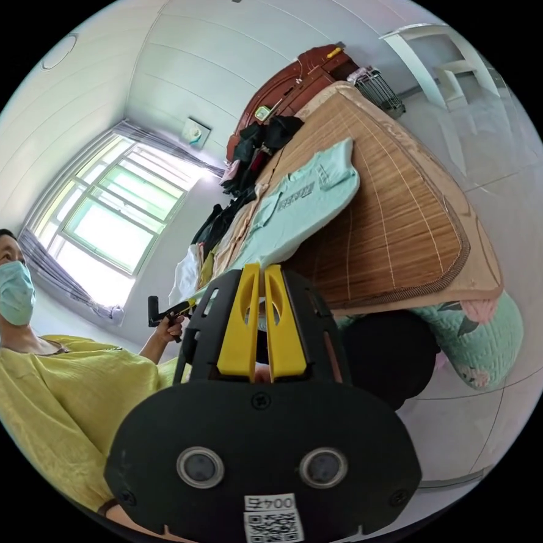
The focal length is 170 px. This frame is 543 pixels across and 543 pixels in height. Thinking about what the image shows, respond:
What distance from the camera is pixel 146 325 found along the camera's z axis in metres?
1.736

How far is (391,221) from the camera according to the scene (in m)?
0.246

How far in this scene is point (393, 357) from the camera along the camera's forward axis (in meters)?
0.171

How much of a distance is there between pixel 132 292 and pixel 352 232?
239.9 cm

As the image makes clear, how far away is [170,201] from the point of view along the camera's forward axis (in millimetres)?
2281

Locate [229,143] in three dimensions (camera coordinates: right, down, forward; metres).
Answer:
(-0.624, -1.965, 2.157)

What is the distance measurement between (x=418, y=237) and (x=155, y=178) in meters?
3.219

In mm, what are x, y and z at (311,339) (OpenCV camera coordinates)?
(18, 29, 70)

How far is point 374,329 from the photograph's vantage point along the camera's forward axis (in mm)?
208

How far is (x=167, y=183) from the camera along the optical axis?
2273 millimetres

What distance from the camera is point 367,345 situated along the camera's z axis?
0.205 metres

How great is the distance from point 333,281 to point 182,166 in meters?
3.325

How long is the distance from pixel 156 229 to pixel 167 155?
1455 millimetres

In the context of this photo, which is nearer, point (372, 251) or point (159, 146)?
point (372, 251)

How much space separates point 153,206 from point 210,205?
912 mm

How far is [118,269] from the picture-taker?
1665 mm

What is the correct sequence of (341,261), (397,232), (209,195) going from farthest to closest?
(209,195)
(341,261)
(397,232)

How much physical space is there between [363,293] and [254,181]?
1751 millimetres

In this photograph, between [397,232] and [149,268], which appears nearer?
[397,232]

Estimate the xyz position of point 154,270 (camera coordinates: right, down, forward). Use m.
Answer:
(-1.535, -0.011, 1.935)

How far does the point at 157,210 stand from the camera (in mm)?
2136

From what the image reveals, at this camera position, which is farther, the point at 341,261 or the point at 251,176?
the point at 251,176

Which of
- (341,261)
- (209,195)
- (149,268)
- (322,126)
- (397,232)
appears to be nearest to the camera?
(397,232)
